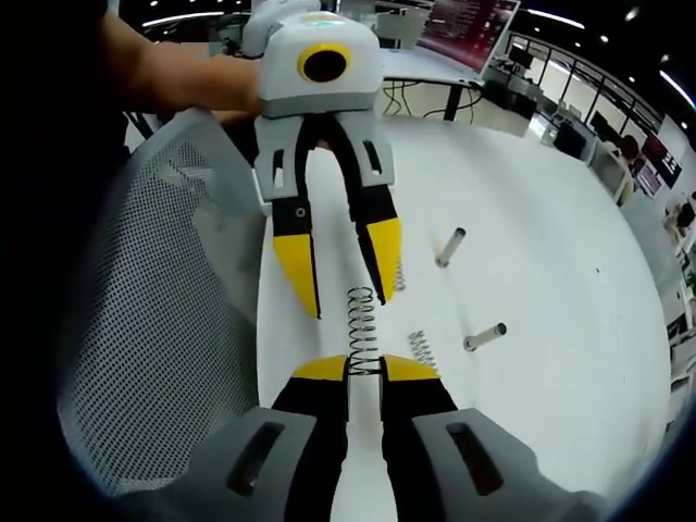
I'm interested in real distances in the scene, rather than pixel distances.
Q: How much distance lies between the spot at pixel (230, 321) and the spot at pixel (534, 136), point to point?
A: Approximately 513.2 cm
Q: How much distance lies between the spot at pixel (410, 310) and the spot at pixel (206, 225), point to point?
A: Approximately 23.9 cm
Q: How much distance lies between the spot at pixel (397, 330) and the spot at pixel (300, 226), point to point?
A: Approximately 14.4 cm
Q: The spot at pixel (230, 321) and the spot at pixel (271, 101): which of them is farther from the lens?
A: The spot at pixel (230, 321)
